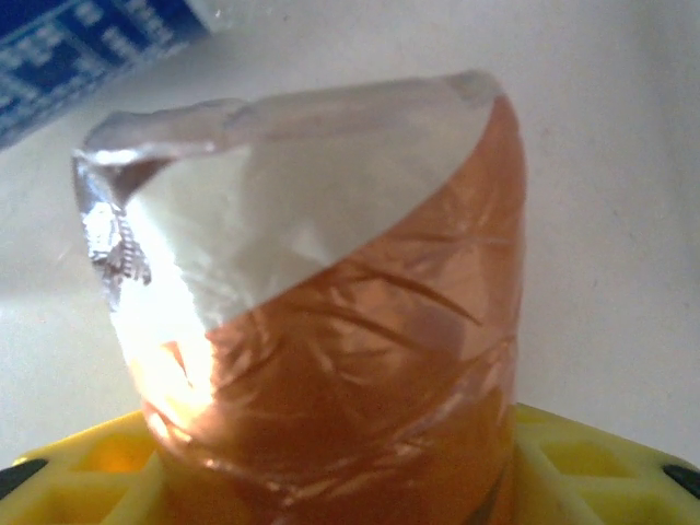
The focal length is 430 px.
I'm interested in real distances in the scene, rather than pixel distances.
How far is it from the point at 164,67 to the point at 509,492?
0.102 meters

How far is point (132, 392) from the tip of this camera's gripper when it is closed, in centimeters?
5.9

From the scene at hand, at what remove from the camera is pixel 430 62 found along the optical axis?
0.297ft

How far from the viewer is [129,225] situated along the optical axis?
0.059 meters

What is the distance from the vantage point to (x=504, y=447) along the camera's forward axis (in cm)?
6.6

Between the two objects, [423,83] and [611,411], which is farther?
[611,411]

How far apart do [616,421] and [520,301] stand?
0.151ft

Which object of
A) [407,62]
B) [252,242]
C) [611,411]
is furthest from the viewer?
[611,411]

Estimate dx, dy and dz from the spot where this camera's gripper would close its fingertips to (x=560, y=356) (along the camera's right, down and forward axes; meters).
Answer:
(0.053, -0.010, 0.014)

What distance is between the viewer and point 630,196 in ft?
0.322

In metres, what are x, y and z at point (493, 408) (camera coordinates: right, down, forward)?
(0.021, 0.021, 0.062)

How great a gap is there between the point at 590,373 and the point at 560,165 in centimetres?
5.4

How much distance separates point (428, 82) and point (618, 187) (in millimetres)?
50

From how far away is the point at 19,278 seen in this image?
0.101m

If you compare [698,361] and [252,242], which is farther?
[698,361]

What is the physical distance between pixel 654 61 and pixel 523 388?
8.0 centimetres

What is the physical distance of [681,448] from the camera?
115 mm

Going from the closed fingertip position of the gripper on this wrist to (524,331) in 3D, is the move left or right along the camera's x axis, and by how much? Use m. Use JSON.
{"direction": "right", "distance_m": 0.042}

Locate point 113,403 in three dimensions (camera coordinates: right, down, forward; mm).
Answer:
(-61, 36, 110)

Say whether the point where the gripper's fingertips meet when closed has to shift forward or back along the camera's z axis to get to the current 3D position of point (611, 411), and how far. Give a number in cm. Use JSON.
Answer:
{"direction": "forward", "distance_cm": 1.8}

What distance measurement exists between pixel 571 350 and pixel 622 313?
1.5 centimetres

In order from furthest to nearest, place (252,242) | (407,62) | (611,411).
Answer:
1. (611,411)
2. (407,62)
3. (252,242)

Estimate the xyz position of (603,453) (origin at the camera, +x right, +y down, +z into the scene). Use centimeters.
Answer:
(4.1, 3.0, 6.8)

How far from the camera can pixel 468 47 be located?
0.090 metres

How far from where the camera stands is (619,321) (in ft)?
0.347

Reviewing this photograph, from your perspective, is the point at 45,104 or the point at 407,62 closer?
the point at 45,104

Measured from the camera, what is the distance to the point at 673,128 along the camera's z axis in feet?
0.309
